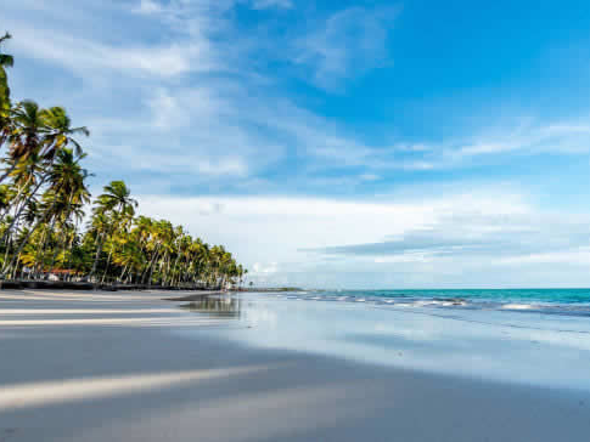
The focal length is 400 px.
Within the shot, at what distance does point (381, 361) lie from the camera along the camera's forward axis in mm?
5137

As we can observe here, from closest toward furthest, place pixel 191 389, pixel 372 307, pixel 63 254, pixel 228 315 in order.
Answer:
pixel 191 389, pixel 228 315, pixel 372 307, pixel 63 254

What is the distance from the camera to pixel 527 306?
78.2 ft

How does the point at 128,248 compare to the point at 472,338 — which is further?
the point at 128,248

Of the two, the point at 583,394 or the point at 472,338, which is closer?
the point at 583,394

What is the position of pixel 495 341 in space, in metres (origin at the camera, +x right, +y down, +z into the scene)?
(3.80, 2.28, 7.35)

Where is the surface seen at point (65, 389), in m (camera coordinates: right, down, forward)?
(-1.79, 1.32, 3.28)

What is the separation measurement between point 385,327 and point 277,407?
743cm

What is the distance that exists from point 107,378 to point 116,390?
487mm

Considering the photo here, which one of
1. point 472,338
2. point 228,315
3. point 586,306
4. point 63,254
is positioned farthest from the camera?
point 63,254

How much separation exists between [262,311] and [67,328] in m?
8.22

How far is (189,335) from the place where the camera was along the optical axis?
7098 mm

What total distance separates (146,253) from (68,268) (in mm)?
13891

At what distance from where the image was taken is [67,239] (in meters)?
61.8

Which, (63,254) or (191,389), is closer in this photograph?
(191,389)

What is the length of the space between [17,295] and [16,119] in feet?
39.8

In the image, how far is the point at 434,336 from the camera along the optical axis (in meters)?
7.95

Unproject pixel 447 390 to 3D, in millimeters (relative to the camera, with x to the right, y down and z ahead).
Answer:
(1424, 1579, 3659)

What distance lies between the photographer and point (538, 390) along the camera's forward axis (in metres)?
3.77

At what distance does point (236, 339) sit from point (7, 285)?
27.0 metres

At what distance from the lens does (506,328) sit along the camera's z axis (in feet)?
33.6

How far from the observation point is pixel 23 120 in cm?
2646

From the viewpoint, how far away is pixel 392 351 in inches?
236
